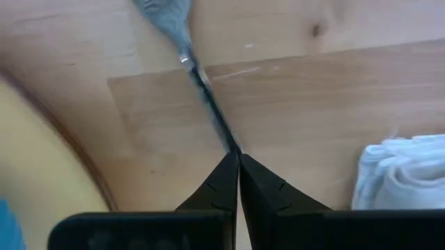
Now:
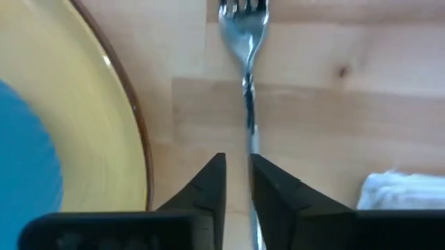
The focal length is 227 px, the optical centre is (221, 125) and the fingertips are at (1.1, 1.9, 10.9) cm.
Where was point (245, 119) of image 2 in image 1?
[209, 113]
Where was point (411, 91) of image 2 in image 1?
[406, 39]
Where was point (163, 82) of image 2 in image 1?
[98, 87]
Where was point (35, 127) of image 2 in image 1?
out of view
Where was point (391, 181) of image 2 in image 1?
[391, 151]
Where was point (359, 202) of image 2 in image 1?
[358, 179]
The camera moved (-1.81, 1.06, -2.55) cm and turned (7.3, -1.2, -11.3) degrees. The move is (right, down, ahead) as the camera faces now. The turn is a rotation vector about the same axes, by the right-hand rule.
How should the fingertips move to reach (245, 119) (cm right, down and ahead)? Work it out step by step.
In image 1: (209, 113)
Lens distortion: small
With the camera's turn undone = (209, 113) rotated by (-7.3, 1.2, 11.3) degrees = (213, 140)
Parallax in x = 213 − 245 = -32 px
Pixels from centre = 213 − 221 = -8 px
Depth = (focal length × move right − pixels from centre × move ahead) / parallax = (227 × (-1.81) − (-8) × (-2.55)) / (-32) = (-410.87 − 20.4) / (-32) = -431.27 / (-32) = 13.5 cm
Right of the camera = (x − centre x) × depth / focal length = (245 − 221) × 13.5 / 227 = 1.4 cm
Down from the camera = (y − centre y) × depth / focal length = (119 − 125) × 13.5 / 227 = -0.4 cm
From the fingertips = (right, down, depth) − fingertips = (1.4, -0.4, 13.5) − (1.1, 1.9, 10.9) = (0.3, -2.3, 2.6) cm
Between the fingers? no
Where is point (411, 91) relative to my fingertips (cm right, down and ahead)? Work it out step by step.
In image 1: (406, 39)
Lens distortion: small
With the camera's turn undone = (406, 39) rotated by (-7.3, 1.2, 11.3) degrees = (419, 107)
Parallax in y = 107 − 91 = 16 px
Pixels from centre = 107 − 125 = -18 px
Depth = (focal length × move down − pixels from centre × move ahead) / parallax = (227 × 1.06 − (-18) × (-2.55)) / 16 = (240.62 − 45.9) / 16 = 194.72 / 16 = 12.2 cm
Right of the camera ≈ 10.4 cm
Down from the camera ≈ -1.9 cm
From the fingertips = (right, down, depth) − fingertips = (10.4, -1.9, 12.2) − (1.1, 1.9, 10.9) = (9.3, -3.8, 1.3) cm
Between the fingers? no
